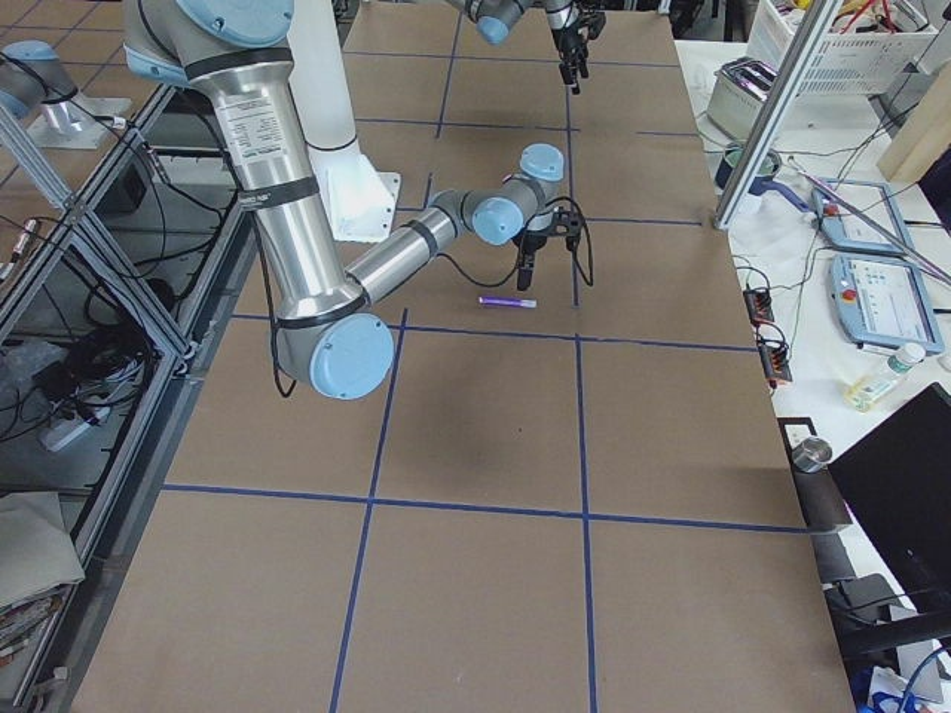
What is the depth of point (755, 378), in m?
1.18
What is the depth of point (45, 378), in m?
2.00
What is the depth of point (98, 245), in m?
1.66
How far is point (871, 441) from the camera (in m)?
0.90
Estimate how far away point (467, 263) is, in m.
1.37
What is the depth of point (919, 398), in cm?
79.3
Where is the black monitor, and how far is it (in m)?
(896, 480), 0.854 m
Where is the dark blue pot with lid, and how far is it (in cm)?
(764, 181), 163.4 cm
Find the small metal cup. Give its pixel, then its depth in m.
(812, 455), 1.088 m
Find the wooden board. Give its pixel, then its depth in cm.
(926, 131), 158.8 cm
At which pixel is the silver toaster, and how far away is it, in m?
(742, 86), 1.737 m
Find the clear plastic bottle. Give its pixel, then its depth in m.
(861, 395), 1.223 m
